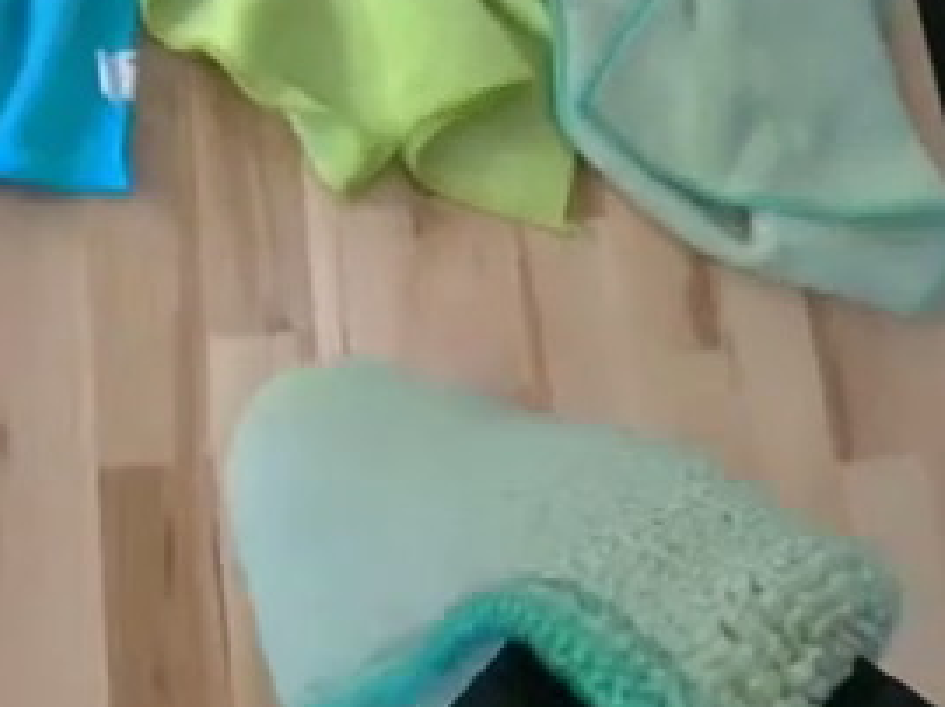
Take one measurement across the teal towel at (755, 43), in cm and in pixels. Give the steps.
True size ≈ 15.1 cm
Endpoints: (558, 100), (881, 8)
Size in pixels = √((881 − 558)² + (100 − 8)²) = 336 px
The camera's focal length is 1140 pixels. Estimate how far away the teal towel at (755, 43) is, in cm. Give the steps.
Distance from the camera = focal length × true size / size in pixels = 1140 × 15.1 / 336 = 51.2 cm
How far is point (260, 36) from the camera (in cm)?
47.0
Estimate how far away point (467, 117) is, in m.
0.49
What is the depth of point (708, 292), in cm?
51.2
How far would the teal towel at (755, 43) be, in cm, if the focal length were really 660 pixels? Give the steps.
Distance from the camera = focal length × true size / size in pixels = 660 × 15.1 / 336 = 29.7 cm
